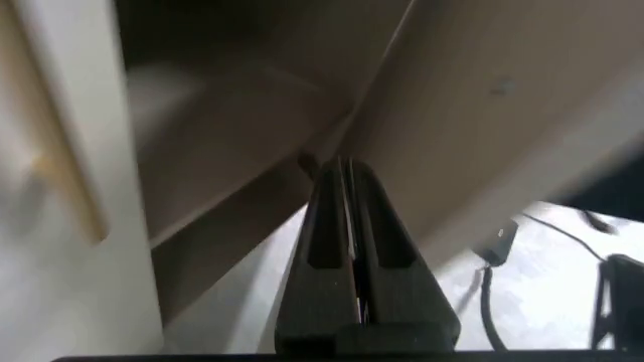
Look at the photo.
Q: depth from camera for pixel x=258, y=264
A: about 80.7 centimeters
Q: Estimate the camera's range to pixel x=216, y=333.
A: about 68.1 centimeters
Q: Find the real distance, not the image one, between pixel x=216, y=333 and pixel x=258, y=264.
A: about 18.1 centimeters
